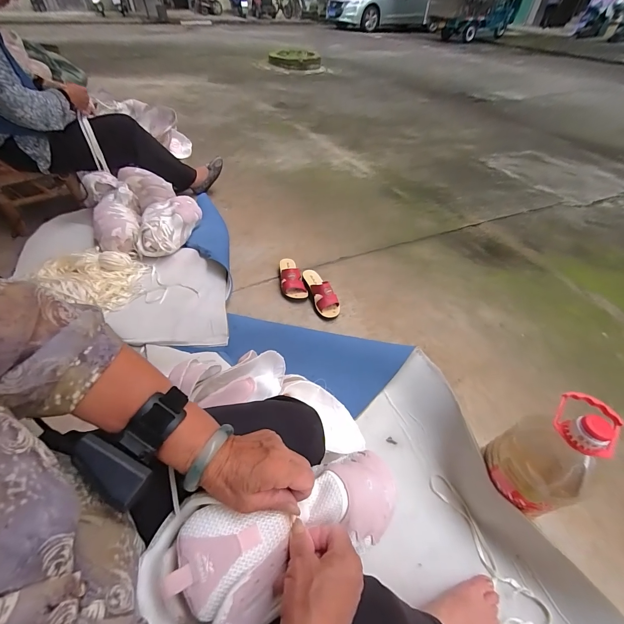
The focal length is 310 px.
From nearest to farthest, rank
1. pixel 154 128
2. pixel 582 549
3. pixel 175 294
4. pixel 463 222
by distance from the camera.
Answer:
pixel 582 549 → pixel 175 294 → pixel 154 128 → pixel 463 222

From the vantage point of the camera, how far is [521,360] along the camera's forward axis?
1.010m

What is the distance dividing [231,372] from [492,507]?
0.613 m

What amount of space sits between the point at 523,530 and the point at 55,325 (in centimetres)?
83.1

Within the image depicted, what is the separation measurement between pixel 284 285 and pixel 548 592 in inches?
38.99

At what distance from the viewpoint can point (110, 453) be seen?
0.858ft

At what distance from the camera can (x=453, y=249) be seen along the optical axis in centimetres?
137.5

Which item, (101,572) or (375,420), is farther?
(375,420)

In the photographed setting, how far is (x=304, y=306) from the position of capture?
1086 mm

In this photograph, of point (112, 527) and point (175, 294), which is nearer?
point (112, 527)

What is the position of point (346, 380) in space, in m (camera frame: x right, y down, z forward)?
(0.101, 0.199, 0.889)

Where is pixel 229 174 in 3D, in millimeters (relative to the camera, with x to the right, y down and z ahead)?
(-472, -793, 1765)

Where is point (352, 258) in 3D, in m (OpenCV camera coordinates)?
(0.170, -0.223, 1.294)

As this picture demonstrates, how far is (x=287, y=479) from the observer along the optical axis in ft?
0.935

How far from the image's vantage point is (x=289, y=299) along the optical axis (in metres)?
1.099

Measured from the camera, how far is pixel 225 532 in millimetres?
285

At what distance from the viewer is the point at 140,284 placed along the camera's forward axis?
1.109 m

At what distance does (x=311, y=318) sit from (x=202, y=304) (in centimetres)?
36.6

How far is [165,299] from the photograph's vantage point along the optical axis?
1.036 m

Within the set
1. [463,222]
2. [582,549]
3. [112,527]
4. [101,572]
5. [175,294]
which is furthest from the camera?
[463,222]

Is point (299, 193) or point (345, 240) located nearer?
point (345, 240)

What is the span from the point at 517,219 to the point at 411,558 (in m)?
1.772

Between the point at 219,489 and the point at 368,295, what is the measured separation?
0.947m
